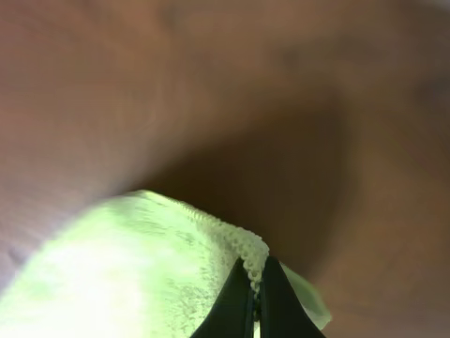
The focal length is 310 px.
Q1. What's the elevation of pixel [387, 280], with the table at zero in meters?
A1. 0.000 metres

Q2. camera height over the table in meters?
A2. 0.264 metres

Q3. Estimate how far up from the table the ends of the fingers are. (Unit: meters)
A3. 0.170 metres

